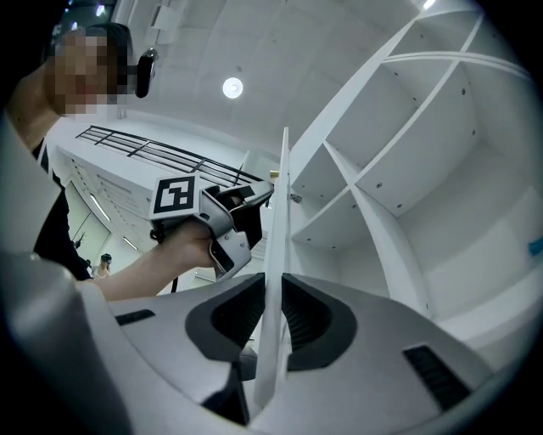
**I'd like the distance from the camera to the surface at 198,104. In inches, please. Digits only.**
120.1

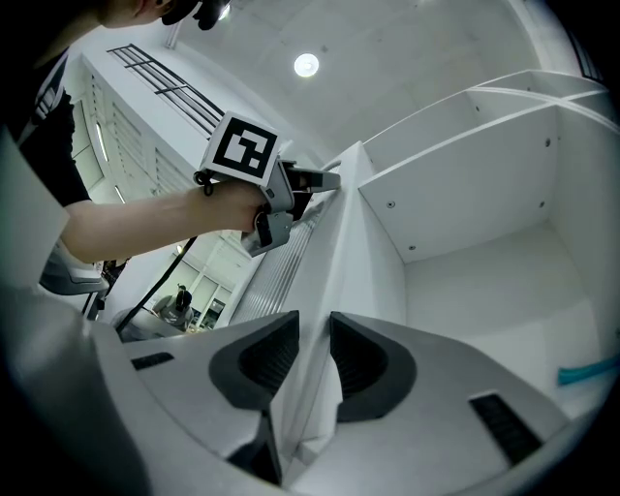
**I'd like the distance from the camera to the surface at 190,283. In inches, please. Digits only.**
155.6

